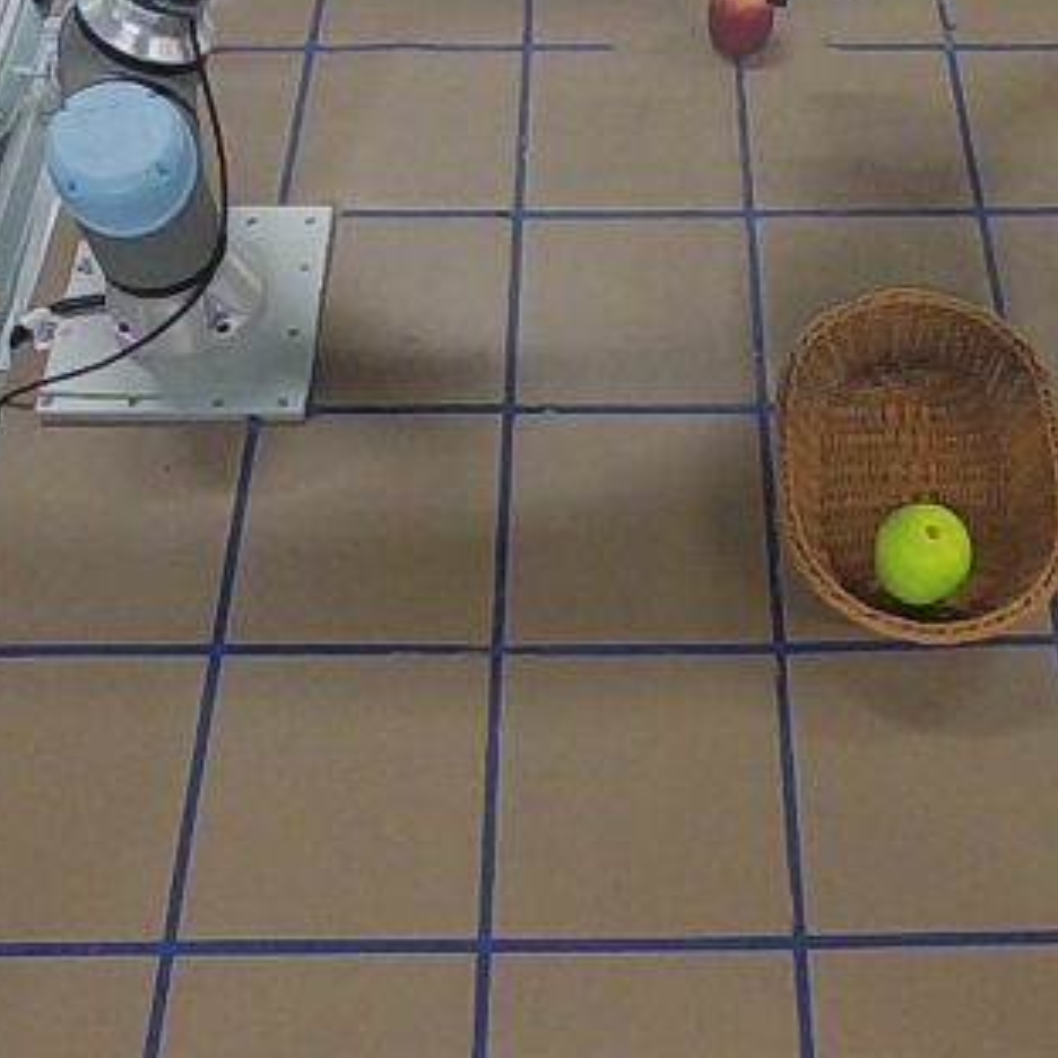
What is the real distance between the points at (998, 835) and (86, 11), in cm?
101.6
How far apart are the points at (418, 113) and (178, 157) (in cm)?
38.8
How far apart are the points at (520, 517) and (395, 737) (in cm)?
22.3
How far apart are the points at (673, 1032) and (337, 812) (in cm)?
31.0
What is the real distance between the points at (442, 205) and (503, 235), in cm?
7.7
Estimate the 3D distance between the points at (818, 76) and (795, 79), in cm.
2.7
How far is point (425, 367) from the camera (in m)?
1.208
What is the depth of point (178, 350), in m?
1.178
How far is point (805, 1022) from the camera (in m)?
0.915
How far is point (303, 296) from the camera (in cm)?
123.2
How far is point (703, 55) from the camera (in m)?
1.413
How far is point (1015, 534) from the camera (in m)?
1.087
